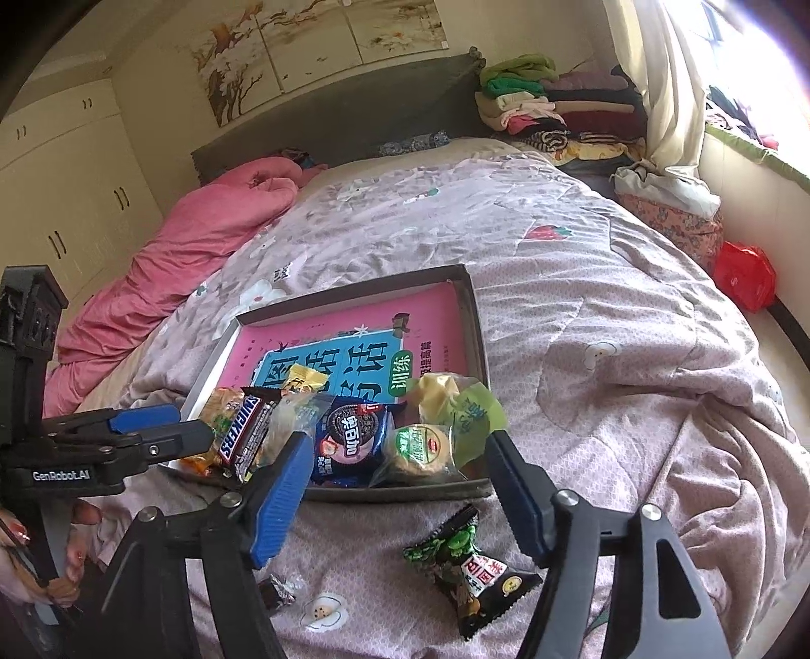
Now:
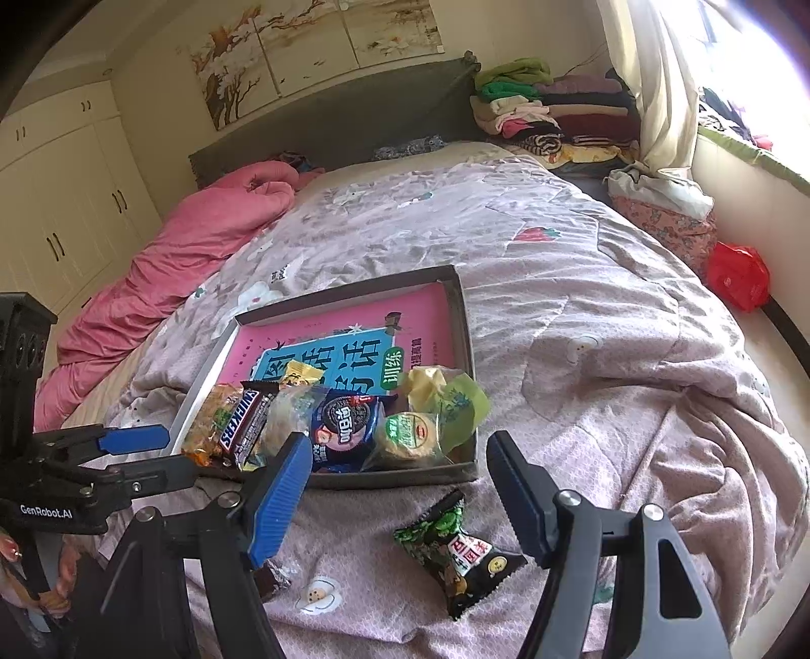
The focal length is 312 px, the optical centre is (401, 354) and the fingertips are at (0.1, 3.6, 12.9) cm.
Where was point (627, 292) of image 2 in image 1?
[643, 295]
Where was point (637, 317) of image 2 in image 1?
[654, 322]
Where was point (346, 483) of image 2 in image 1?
[353, 497]
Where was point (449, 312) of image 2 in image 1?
[460, 313]
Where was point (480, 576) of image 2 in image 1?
[494, 596]
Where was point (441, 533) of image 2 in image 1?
[454, 552]
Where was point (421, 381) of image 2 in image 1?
[433, 390]
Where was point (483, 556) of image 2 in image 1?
[497, 577]
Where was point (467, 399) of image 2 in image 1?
[482, 410]
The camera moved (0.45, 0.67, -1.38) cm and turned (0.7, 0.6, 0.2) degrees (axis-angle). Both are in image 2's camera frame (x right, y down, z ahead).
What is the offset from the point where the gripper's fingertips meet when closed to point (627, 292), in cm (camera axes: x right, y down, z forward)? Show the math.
Match in image 1: (643, 295)
Lens distortion: too large to triangulate
Depth by eye ~ 24.2 cm
Right of the camera ~ 22.2 cm
Down from the camera ~ -6.1 cm
From the fingertips = (right, down, depth) - fingertips = (22.2, -6.1, 24.2) - (0.1, 3.6, 12.9) = (22.1, -9.7, 11.3) cm
Would the fingertips close on that exact spot? no
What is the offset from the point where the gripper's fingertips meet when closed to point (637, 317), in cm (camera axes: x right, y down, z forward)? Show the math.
Match in image 1: (654, 322)
Lens distortion: too large to triangulate
Depth by eye ~ 21.2 cm
Right of the camera ~ 20.5 cm
Down from the camera ~ -3.2 cm
From the fingertips = (right, down, depth) - fingertips = (20.5, -3.2, 21.2) - (0.1, 3.6, 12.9) = (20.4, -6.8, 8.3) cm
Would the fingertips close on that exact spot? no
